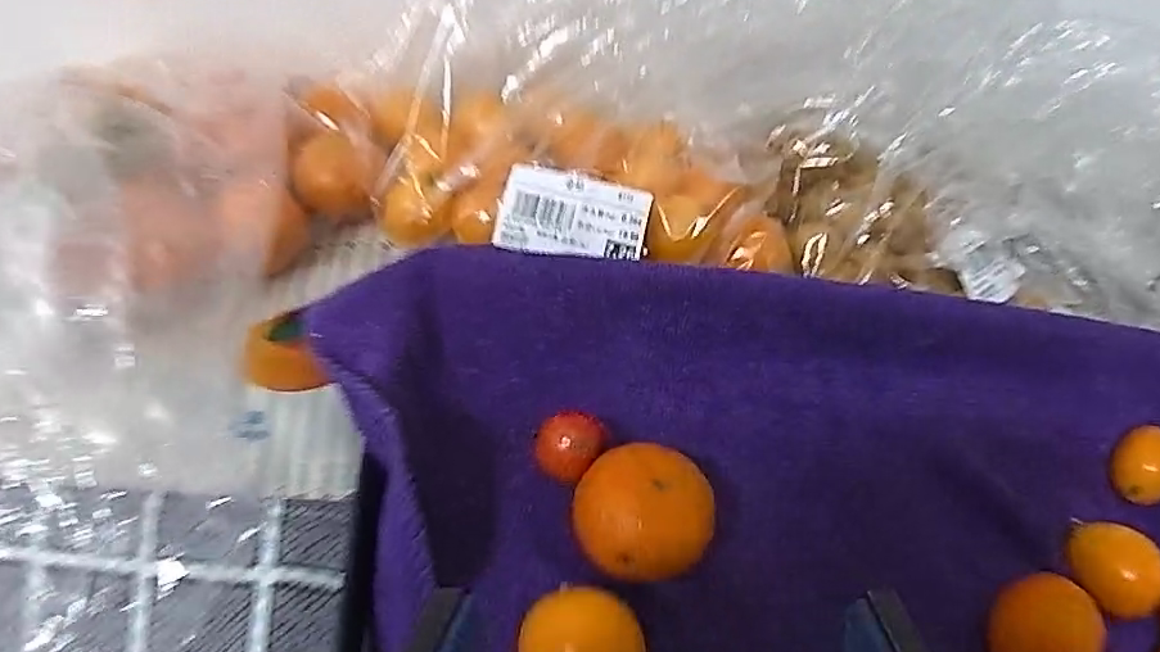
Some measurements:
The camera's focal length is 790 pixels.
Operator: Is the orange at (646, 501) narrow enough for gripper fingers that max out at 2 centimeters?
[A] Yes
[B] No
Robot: B
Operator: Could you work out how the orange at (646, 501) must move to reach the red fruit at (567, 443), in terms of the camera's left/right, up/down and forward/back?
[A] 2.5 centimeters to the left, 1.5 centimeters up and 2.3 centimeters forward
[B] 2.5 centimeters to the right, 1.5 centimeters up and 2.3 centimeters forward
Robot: A
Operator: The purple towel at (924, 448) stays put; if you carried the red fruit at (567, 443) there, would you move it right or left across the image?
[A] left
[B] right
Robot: B
